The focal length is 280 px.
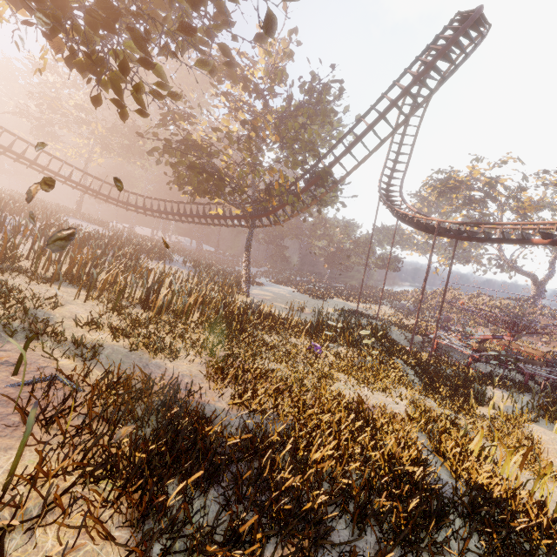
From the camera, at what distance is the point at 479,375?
60.1ft

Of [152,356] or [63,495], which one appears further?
[152,356]

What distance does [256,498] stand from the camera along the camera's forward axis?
3.60m

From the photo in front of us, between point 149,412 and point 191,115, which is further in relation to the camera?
point 191,115

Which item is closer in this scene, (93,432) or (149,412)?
(93,432)

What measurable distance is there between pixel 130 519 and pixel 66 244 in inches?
114

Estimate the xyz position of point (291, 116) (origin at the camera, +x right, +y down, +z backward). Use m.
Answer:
(1.01, -12.21, -20.95)

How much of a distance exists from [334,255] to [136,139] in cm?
4469

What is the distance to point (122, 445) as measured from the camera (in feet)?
11.4

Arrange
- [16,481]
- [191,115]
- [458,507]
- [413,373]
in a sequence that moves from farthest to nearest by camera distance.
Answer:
1. [191,115]
2. [413,373]
3. [458,507]
4. [16,481]

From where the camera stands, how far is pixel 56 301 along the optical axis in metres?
8.10

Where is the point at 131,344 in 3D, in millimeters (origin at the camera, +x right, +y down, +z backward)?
(-3410, 1528, -6477)

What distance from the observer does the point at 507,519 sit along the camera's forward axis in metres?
4.36

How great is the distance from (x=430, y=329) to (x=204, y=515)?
2942 centimetres

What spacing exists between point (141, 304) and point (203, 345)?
397 centimetres

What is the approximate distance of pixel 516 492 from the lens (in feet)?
17.3

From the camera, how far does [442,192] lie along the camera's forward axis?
46.1 m

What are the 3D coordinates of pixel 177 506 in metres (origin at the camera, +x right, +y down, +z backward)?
(-1.14, 2.55, -3.12)

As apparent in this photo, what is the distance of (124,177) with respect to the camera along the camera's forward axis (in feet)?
179

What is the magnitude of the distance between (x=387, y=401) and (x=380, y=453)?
4.78 metres

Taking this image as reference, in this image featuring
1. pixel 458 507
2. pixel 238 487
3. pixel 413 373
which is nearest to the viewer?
pixel 238 487

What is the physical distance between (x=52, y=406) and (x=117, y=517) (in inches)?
77.7

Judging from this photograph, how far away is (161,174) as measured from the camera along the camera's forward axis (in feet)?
208
